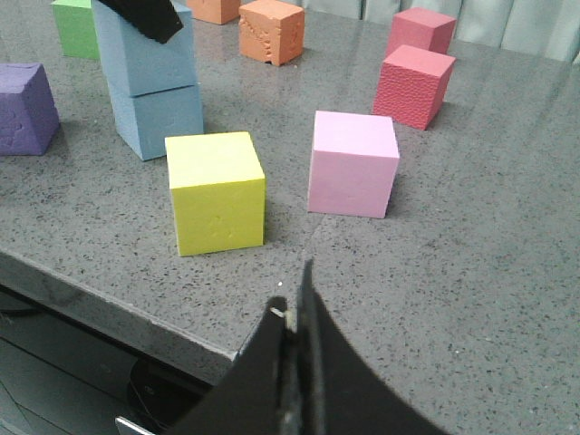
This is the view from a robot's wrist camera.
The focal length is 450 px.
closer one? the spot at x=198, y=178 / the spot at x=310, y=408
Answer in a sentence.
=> The spot at x=310, y=408 sits closer.
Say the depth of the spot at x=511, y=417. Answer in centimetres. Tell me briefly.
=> Maybe 24.1 cm.
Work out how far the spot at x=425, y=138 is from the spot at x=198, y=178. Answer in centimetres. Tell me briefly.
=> Roughly 27.4 cm in a straight line.
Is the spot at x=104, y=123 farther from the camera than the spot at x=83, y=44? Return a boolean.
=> false
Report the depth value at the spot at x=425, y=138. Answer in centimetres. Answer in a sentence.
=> It's 46.3 cm away.
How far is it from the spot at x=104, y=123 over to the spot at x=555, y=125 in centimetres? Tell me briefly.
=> Approximately 48.5 cm.
